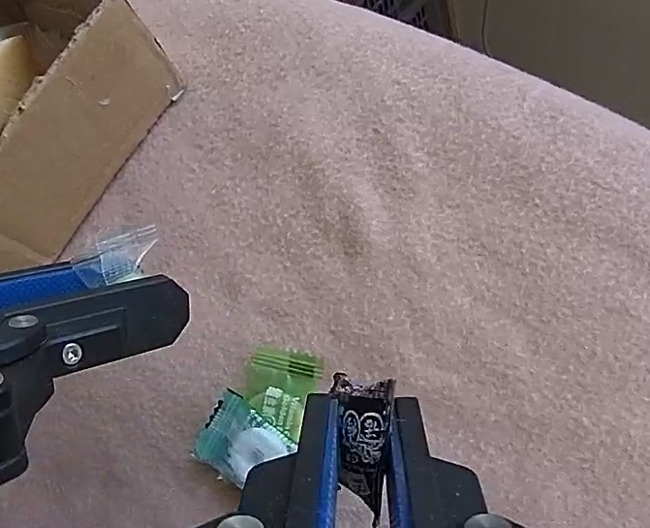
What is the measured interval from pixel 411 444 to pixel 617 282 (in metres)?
0.10

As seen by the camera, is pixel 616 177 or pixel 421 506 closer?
pixel 421 506

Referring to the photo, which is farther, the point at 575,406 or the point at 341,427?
the point at 575,406

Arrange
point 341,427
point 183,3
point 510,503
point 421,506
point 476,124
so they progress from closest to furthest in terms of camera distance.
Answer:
point 421,506, point 341,427, point 510,503, point 476,124, point 183,3

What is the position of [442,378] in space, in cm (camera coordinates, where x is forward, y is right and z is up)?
(17.0, 3.4, -3.3)

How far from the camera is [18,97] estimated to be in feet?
0.83

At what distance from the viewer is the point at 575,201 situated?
0.18 meters

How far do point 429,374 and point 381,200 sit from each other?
0.06m

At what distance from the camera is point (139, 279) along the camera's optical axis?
0.14 m

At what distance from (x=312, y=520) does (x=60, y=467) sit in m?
0.15

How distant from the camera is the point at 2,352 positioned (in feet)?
0.33

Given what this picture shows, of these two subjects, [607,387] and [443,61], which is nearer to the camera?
[607,387]

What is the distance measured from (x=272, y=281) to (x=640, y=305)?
11.7 cm

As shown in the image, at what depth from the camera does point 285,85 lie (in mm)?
224

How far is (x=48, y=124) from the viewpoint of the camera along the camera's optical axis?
0.629ft

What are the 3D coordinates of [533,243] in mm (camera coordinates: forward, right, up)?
(177, 64, 6)

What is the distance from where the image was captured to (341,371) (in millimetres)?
180

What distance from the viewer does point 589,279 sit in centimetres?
16.7

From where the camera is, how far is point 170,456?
0.19m

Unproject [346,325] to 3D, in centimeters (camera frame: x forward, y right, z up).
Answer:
(18.4, 0.7, -1.9)

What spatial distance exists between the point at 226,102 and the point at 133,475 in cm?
14.6

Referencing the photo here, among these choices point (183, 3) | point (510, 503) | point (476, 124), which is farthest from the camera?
point (183, 3)

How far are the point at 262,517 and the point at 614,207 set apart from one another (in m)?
0.14
